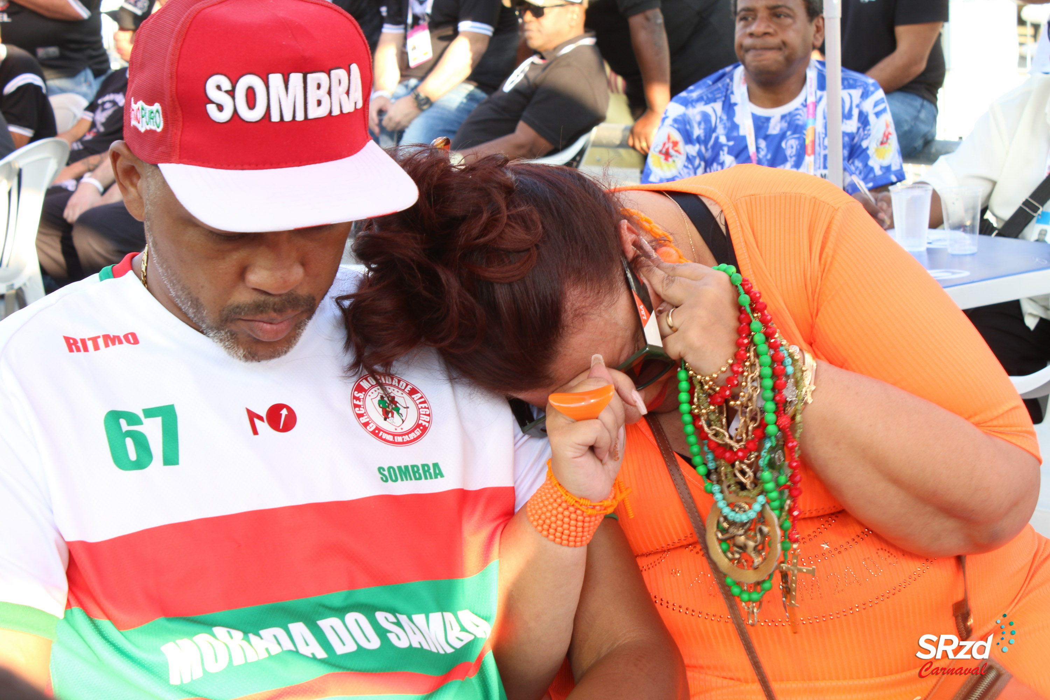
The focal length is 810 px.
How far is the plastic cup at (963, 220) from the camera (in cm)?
309.4
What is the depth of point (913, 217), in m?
2.97
